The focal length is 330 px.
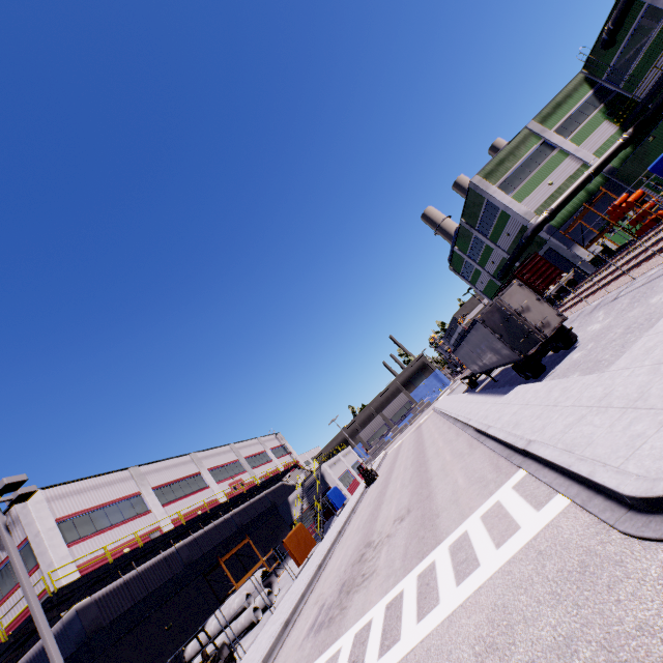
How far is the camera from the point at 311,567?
1977 centimetres

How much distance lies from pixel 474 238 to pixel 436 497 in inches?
1588

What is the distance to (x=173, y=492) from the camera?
30453mm

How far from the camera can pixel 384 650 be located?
256 inches

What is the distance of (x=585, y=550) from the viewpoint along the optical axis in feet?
14.9

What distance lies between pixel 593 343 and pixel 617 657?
13.2 metres

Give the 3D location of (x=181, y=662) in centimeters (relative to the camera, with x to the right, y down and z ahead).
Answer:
(-913, 2019, 2022)

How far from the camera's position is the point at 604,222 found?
31531 millimetres

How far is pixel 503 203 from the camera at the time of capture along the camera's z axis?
34.0 metres

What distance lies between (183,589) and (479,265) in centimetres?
4998

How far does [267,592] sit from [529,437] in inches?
811

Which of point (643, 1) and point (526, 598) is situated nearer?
point (526, 598)

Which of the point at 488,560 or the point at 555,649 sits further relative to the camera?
the point at 488,560

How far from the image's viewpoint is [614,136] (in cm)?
3284

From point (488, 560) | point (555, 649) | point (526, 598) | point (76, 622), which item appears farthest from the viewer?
point (76, 622)

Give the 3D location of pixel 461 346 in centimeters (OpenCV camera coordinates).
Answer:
(955, 110, 2434)

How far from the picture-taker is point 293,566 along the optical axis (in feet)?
94.3

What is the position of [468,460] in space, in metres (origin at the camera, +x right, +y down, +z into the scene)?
(5.34, 5.02, 12.90)

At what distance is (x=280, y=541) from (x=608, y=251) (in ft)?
143

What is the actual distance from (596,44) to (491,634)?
48404 millimetres

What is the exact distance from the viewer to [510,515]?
6.94 meters

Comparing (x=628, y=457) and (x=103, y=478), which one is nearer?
(x=628, y=457)

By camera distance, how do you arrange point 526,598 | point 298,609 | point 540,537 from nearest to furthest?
point 526,598 < point 540,537 < point 298,609
